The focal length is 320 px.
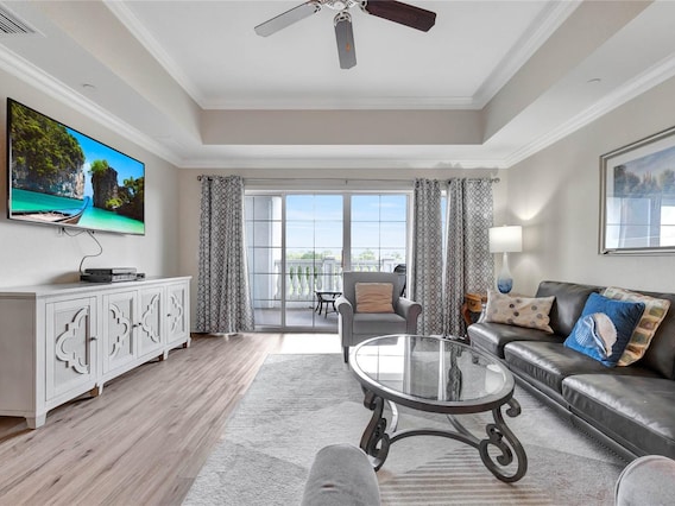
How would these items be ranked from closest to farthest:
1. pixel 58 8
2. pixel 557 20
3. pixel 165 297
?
1. pixel 58 8
2. pixel 557 20
3. pixel 165 297

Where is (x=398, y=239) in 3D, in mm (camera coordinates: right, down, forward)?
(883, -198, 4629)

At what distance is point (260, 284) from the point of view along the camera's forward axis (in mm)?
4701

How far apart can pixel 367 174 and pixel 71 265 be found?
335 cm

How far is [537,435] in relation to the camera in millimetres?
1948

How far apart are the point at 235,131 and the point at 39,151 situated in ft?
6.14

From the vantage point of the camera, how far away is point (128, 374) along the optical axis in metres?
2.95

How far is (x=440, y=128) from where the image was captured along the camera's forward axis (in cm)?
372

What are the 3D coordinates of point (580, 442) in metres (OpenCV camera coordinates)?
(1.41, 1.10, 1.86)

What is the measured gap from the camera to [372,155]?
411 centimetres

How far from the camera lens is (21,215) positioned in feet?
7.04

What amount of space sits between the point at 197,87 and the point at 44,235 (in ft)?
6.57

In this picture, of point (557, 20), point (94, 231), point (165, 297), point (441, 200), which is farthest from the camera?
point (441, 200)

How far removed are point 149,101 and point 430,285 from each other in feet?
12.0

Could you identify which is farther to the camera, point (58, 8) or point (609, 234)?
point (609, 234)

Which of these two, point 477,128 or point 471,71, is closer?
point 471,71

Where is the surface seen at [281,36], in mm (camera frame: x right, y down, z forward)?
(-448, -1735, 2591)

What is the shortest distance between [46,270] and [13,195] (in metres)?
0.64

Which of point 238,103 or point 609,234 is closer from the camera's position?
point 609,234

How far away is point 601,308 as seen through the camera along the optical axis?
2213mm

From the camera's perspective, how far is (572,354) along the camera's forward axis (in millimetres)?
2151

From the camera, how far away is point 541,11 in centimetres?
228

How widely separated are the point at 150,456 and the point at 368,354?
136cm
